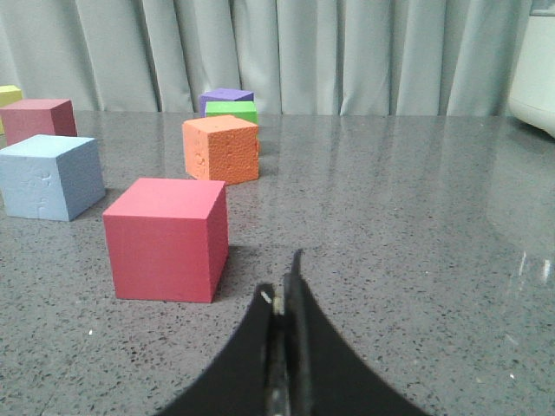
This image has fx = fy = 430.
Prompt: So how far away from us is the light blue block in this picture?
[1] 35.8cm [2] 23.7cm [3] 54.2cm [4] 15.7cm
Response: 1

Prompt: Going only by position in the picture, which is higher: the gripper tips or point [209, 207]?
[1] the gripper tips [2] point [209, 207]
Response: 2

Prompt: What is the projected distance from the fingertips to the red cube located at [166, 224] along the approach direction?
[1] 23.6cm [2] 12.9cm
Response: 2

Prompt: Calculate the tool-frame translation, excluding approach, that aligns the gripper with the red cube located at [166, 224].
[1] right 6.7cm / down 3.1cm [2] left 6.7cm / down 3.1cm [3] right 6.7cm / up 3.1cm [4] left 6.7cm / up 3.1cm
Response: 2

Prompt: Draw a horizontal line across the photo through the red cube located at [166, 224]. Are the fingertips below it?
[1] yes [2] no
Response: 1

